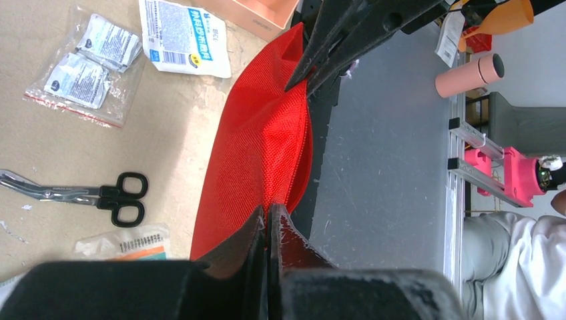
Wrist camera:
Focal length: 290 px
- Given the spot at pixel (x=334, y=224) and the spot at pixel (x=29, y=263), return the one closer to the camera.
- That's the spot at pixel (x=29, y=263).
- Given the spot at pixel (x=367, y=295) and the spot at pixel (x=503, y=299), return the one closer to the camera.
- That's the spot at pixel (x=367, y=295).
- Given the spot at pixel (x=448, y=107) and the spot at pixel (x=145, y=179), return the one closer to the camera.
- That's the spot at pixel (x=145, y=179).
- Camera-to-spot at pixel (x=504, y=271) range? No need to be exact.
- Estimated at 82 cm.
